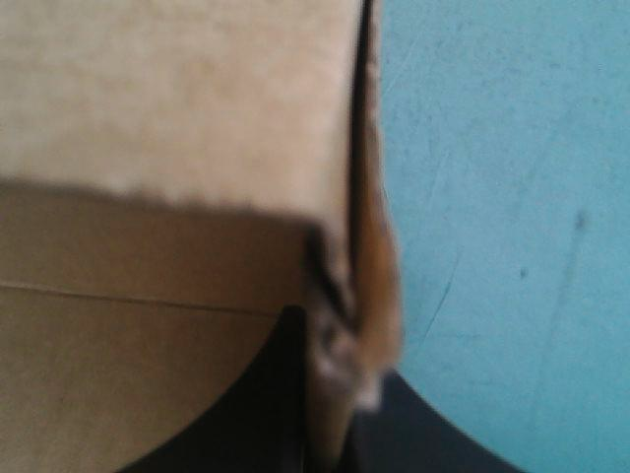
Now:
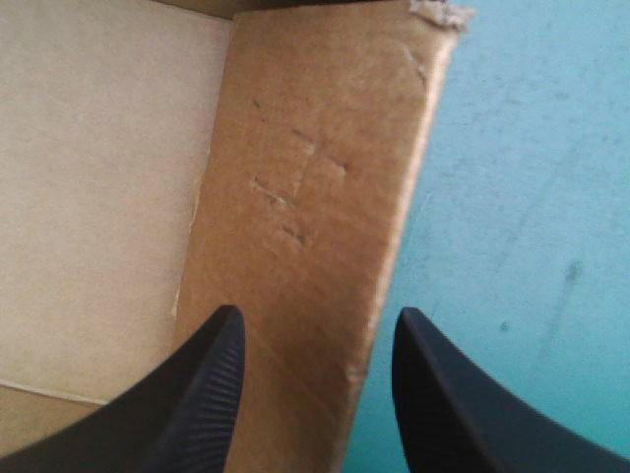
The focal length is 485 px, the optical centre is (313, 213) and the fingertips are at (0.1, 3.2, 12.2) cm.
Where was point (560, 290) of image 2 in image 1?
[571, 238]
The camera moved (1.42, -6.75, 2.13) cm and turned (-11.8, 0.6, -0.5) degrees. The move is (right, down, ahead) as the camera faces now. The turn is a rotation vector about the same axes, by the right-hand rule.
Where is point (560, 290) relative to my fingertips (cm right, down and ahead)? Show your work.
Match in image 1: (571, 238)
Lens distortion: small
Corrected for the turn = (571, 238) rotated by (11.8, -0.6, 0.5) degrees = (567, 140)
Disparity in y = 140 - 290 = -150 px
Pixels from centre = 140 - 213 = -73 px
Depth = (focal length × move down - pixels from centre × move ahead) / disparity = (485 × (-6.75) - (-73) × 2.13) / (-150) = (-3273.75 - (-155.49)) / (-150) = -3118.26 / (-150) = 20.8 cm
Right of the camera = (x - centre x) × depth / focal length = (560 - 313) × 20.8 / 485 = 10.6 cm
Down from the camera = (y - centre y) × depth / focal length = (290 - 213) × 20.8 / 485 = 3.3 cm
Offset = (right, down, depth) - fingertips = (10.6, 3.3, 20.8) - (0.1, 3.2, 12.2) = (10.5, 0.1, 8.6) cm
Between the fingers? no
